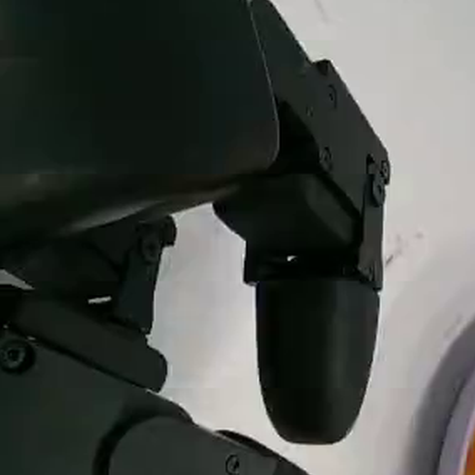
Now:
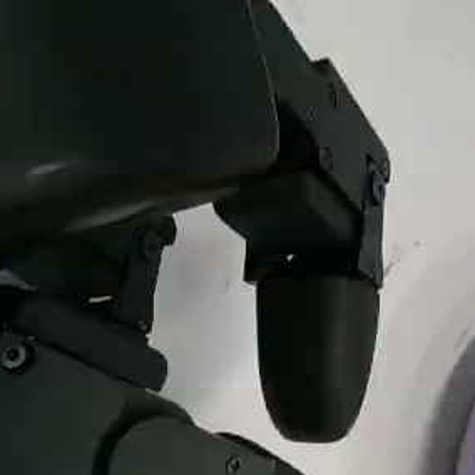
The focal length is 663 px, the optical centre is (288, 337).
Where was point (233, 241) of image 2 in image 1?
hidden
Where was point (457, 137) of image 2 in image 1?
[460, 139]
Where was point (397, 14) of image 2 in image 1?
[412, 18]
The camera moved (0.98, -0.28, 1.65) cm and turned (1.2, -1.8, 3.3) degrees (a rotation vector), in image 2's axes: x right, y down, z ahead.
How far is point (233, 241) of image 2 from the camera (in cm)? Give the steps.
In image 1: hidden, so can't triangulate
Depth ≈ 21.2 cm
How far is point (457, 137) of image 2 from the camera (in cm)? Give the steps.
In image 1: (460, 139)
Lens distortion: small
Corrected for the turn = (460, 139) rotated by (-1.2, 1.8, -3.3) degrees = (470, 142)
Shift in x = 470 - 457 = 13 px
Pixels from centre = 470 - 288 = 182 px
Depth = (focal length * move right - pixels from centre * move ahead) / shift = (663 * 0.98 - 182 * 1.65) / 13 = (649.74 - 300.3) / 13 = 349.44 / 13 = 26.9 cm
